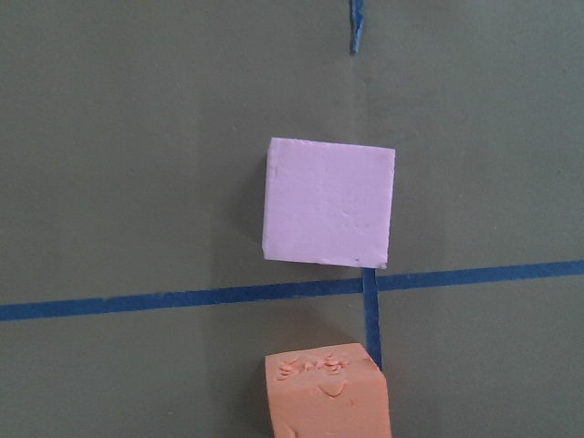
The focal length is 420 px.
pink block visible? Answer yes or no.

yes

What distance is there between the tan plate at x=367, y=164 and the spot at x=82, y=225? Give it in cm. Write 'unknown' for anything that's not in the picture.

unknown

How much is the distance from the spot at x=406, y=124 to the spot at x=353, y=17? Give it in cm.

7.5

Camera distance of the spot at x=460, y=286? Give it in cm.

28.4

